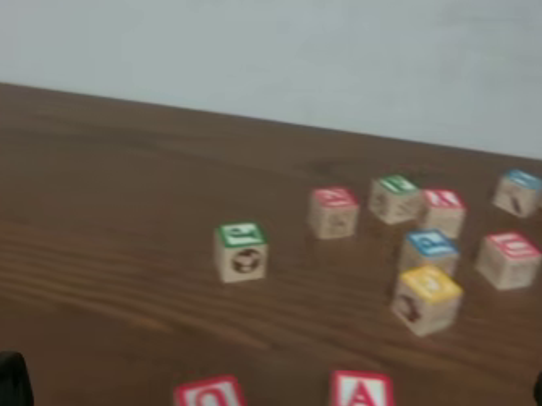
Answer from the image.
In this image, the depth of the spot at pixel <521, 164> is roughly 58.4 cm.
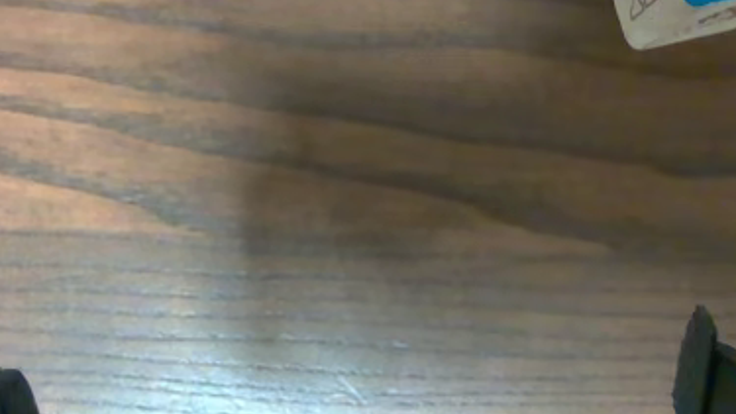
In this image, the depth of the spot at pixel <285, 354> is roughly 16.2 cm.
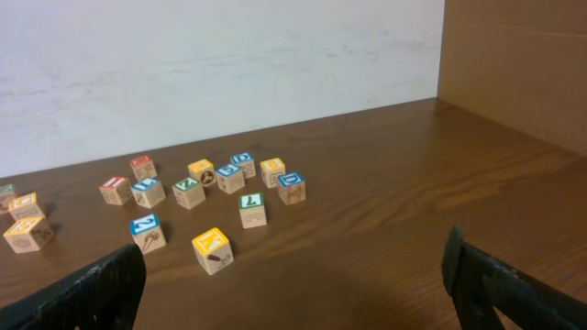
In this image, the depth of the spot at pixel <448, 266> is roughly 9.4 cm.
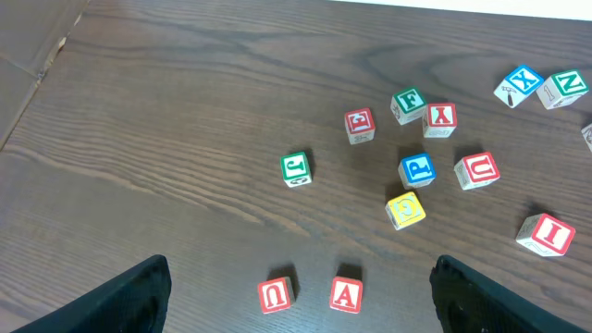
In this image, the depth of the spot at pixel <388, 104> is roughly 39.1 cm.
